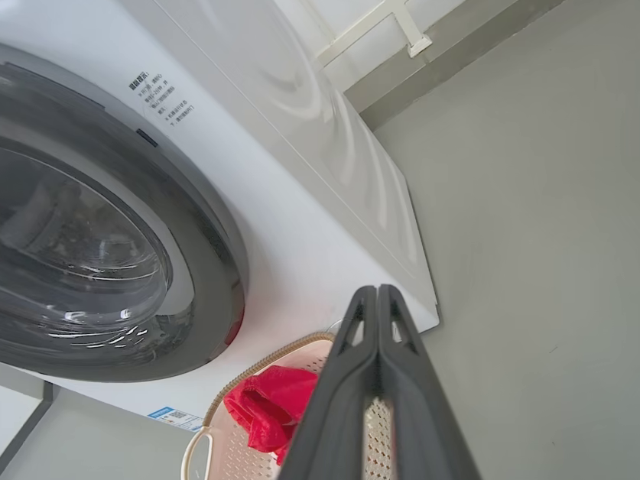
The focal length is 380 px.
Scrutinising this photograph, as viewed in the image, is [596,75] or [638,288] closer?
[638,288]

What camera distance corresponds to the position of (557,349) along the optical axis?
0.42 metres

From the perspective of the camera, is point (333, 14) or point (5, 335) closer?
point (5, 335)

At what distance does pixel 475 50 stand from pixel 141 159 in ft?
3.03

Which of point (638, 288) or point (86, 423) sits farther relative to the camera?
point (86, 423)

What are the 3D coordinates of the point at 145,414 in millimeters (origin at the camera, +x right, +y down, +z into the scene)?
(-331, 334, 753)

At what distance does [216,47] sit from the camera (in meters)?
0.39

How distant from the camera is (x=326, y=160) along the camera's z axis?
48.9cm

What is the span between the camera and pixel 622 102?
543 millimetres

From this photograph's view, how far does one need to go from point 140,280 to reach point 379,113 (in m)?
0.79

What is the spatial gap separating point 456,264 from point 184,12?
1.646 feet

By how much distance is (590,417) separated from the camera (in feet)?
1.16

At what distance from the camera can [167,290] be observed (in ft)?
1.62

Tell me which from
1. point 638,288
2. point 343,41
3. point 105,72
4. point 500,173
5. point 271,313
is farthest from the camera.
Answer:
point 343,41

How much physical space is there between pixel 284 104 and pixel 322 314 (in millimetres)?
286

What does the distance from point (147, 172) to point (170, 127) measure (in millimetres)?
48

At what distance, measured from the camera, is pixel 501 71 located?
83.3 centimetres

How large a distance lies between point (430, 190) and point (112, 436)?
107.0 centimetres

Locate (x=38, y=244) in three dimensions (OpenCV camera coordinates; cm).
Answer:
(-35.0, 0.5, 50.1)

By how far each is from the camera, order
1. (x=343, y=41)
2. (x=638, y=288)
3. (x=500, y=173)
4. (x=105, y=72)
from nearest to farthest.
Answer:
(x=105, y=72), (x=638, y=288), (x=500, y=173), (x=343, y=41)

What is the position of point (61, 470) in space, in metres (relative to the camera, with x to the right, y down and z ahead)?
(-0.777, 0.696, 1.194)

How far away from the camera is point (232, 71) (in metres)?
0.39

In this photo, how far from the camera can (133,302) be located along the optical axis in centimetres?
55.0
